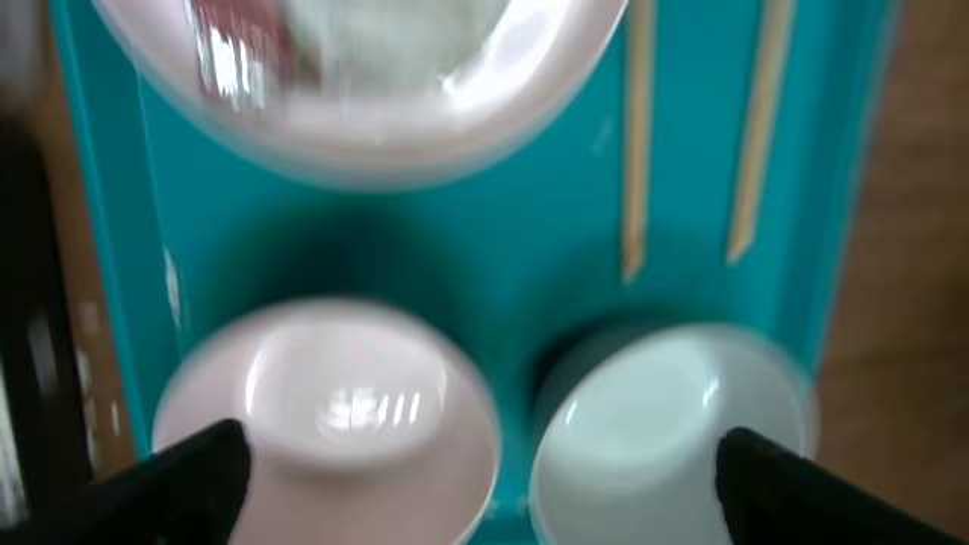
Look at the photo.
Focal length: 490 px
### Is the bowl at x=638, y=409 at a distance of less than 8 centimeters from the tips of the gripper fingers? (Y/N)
N

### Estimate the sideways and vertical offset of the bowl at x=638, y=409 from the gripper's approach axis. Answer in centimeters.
right by 7.6, down by 9.3

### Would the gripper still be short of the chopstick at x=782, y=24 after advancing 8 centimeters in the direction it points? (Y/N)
Y

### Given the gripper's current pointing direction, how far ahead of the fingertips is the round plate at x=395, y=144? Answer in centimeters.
13.0

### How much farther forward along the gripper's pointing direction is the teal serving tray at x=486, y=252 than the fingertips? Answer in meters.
0.129

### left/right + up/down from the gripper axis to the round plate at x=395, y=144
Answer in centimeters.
left by 3.5, up by 3.2

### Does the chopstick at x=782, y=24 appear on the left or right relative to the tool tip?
right

